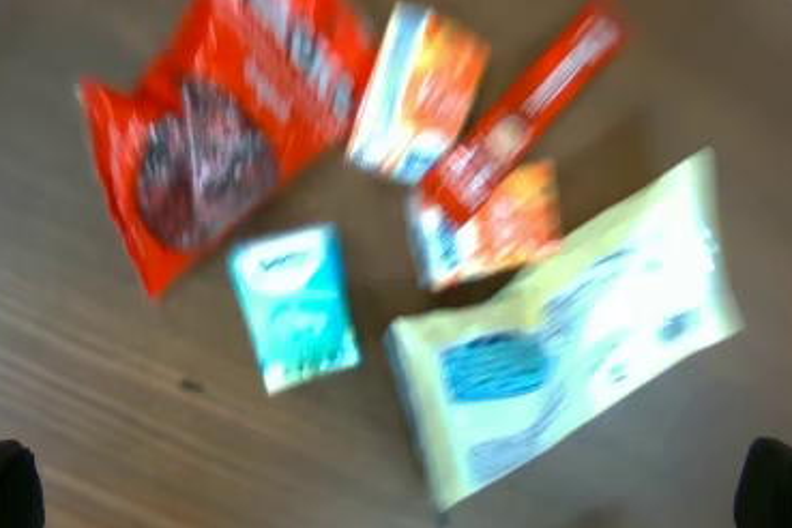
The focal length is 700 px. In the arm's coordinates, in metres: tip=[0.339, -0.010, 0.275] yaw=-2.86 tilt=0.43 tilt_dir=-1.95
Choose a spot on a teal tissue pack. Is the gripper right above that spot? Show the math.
Teal tissue pack: at (286, 265)
Where the gripper would land: (242, 233)
Gap right in the image ≈ 0.019 m
Gap up in the image ≈ -0.013 m
Image right, in the arm's axes = (cos(yaw), sin(yaw)) = (cos(-2.86), sin(-2.86)) = (-0.961, -0.278)
Image up, in the arm's axes = (-sin(yaw), cos(yaw)) = (0.278, -0.961)
Move = gap right * image right + gap up * image up = 0.019 * (-0.961, -0.278) + (-0.013) * (0.278, -0.961) = (-0.022, 0.007) m
Goal = tip + move = (0.339, -0.010) + (-0.022, 0.007) = (0.317, -0.003) m
Distance to move = sqrt((-0.022)^2 + 0.007^2) = 0.023 m
Lined up (within 0.02 m)? 0.023 >= 0.02, so no
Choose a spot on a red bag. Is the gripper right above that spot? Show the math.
Red bag: at (239, 110)
Where the gripper would land: (242, 233)
Gap right in the image ≈ -0.003 m
Gap up in the image ≈ 0.060 m
Image right, in the arm's axes = (cos(yaw), sin(yaw)) = (cos(-2.86), sin(-2.86)) = (-0.961, -0.278)
Image up, in the arm's axes = (-sin(yaw), cos(yaw)) = (0.278, -0.961)
Move = gap right * image right + gap up * image up = -0.003 * (-0.961, -0.278) + 0.060 * (0.278, -0.961) = (0.020, -0.057) m
Goal = tip + move = (0.339, -0.010) + (0.020, -0.057) = (0.359, -0.067) m
Distance to move = sqrt(0.020^2 + (-0.057)^2) = 0.060 m
Lined up (within 0.02 m)? 0.060 >= 0.02, so no
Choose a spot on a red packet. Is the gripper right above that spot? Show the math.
Red packet: at (462, 179)
Where the gripper would land: (242, 233)
Gap right in the image ≈ 0.108 m
Gap up in the image ≈ 0.029 m
Image right, in the arm's axes = (cos(yaw), sin(yaw)) = (cos(-2.86), sin(-2.86)) = (-0.961, -0.278)
Image up, in the arm's axes = (-sin(yaw), cos(yaw)) = (0.278, -0.961)
Move = gap right * image right + gap up * image up = 0.108 * (-0.961, -0.278) + 0.029 * (0.278, -0.961) = (-0.096, -0.058) m
Goal = tip + move = (0.339, -0.010) + (-0.096, -0.058) = (0.243, -0.068) m
Distance to move = sqrt((-0.096)^2 + (-0.058)^2) = 0.112 m
Lined up (within 0.02 m)? 0.112 >= 0.02, so no
